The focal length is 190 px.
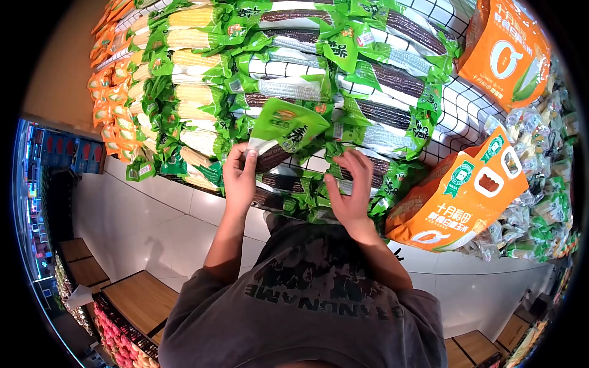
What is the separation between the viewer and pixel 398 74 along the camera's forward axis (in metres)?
0.284

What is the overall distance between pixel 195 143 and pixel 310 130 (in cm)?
37.5

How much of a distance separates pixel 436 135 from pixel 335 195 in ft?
1.152

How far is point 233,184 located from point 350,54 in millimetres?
320

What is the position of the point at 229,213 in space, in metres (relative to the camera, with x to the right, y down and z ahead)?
(-0.133, 0.057, 0.342)

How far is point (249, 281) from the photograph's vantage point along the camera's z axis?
9.39 inches

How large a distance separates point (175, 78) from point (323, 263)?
0.536m

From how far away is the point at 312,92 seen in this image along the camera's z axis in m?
0.360

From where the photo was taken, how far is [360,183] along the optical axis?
30.7 cm

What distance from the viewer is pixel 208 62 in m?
0.311

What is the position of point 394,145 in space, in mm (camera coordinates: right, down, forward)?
(214, -88, 374)

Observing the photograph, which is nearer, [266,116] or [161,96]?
[266,116]

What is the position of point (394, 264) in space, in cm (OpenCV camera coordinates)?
(20.5, 16.9, 33.6)

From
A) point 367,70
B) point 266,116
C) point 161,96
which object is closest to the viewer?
point 266,116

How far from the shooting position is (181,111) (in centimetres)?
41.0

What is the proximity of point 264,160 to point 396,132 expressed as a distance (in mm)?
291

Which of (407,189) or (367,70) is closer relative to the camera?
(367,70)

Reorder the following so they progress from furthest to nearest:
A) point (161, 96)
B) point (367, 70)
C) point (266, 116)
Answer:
point (161, 96)
point (367, 70)
point (266, 116)

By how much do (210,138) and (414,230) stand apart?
55.7 cm

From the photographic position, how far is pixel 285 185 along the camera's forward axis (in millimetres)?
539

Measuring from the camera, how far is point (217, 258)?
1.135 ft

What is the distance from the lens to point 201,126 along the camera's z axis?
0.448 meters
